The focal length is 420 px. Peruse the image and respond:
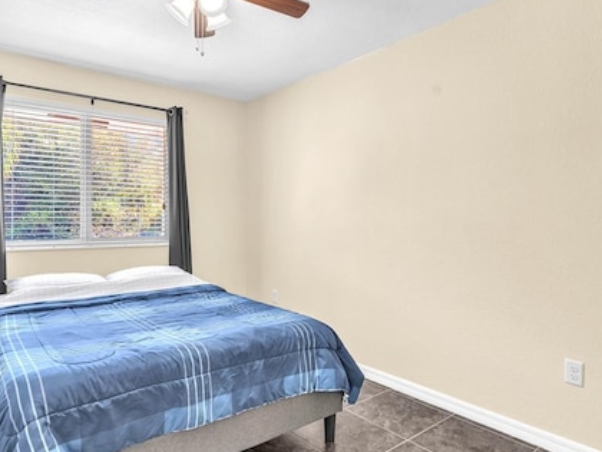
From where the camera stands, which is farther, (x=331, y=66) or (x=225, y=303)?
(x=331, y=66)

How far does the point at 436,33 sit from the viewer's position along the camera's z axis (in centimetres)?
292

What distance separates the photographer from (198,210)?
422 cm

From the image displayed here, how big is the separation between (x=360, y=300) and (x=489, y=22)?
2117mm

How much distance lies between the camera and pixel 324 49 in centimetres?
324

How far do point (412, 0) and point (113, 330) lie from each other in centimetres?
254

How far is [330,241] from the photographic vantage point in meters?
3.74

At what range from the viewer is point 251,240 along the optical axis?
15.1 ft

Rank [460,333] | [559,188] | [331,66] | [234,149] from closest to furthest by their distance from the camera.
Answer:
[559,188] → [460,333] → [331,66] → [234,149]

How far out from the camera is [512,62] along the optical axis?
257cm

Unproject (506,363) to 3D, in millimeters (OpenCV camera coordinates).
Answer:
(1190, 805, 2608)

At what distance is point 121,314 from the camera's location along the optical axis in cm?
246

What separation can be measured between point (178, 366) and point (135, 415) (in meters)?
0.25

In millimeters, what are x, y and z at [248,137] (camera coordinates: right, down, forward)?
(-597, -990, 4627)

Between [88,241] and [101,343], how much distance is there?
74.7 inches

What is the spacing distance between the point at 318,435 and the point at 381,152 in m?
2.02

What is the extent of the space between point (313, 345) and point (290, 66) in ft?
7.91

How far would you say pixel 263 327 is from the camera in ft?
7.04

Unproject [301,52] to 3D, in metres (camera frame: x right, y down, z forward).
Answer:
(-0.01, -1.35, 3.28)

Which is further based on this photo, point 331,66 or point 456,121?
point 331,66

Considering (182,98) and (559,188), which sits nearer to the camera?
(559,188)

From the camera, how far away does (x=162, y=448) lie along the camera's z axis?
5.57 feet

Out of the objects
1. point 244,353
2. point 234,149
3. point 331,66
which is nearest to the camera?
point 244,353
